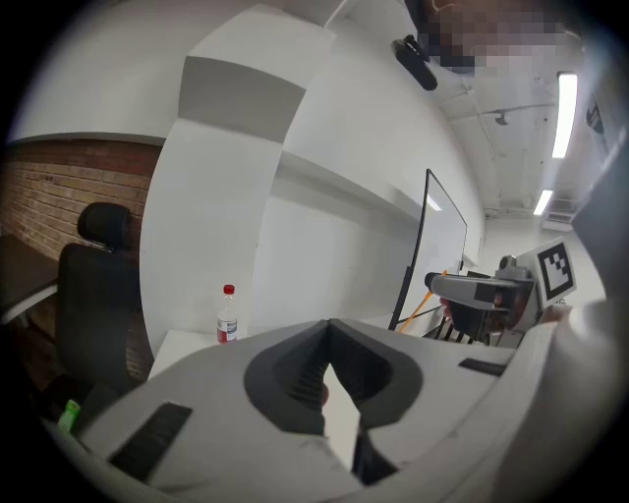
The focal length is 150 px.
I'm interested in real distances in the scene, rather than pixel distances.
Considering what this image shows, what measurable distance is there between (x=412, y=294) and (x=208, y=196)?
38.29 inches

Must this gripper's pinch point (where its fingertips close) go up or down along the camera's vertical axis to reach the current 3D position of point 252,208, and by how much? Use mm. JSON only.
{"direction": "up", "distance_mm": 184}

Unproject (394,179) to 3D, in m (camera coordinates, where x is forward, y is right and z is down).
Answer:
(0.778, 0.445, -0.419)

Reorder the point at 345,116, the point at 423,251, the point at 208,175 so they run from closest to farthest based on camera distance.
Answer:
1. the point at 208,175
2. the point at 345,116
3. the point at 423,251

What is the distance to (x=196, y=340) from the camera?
35.7 centimetres

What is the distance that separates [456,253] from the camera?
104.6 centimetres

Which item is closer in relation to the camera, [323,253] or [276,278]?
[276,278]

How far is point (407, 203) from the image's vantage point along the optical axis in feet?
2.835

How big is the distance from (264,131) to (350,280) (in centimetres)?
84.4

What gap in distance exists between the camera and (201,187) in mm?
354

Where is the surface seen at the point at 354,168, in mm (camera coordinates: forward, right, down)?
(629, 161, -378)

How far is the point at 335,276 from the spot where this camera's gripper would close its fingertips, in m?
0.735

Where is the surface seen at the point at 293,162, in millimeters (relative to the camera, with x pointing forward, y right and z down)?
(528, -103, -343)

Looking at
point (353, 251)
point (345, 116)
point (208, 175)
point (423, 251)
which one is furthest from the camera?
point (353, 251)

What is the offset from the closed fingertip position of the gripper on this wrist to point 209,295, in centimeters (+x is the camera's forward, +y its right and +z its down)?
(29.1, -36.1, 9.3)

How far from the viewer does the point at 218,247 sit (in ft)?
1.319

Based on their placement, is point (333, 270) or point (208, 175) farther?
point (333, 270)

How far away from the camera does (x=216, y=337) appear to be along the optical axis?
0.406 m

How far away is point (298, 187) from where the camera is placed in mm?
669

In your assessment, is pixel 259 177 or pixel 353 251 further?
pixel 353 251

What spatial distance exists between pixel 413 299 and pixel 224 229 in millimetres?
927

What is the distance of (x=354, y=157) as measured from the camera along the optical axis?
2.040 ft

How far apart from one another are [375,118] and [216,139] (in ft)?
2.716

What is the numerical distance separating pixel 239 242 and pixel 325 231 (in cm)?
44.7

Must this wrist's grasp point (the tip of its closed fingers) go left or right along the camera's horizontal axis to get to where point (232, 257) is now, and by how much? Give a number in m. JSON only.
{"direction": "left", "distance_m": 0.282}

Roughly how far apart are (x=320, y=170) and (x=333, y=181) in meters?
0.096

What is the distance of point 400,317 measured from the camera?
0.683 meters
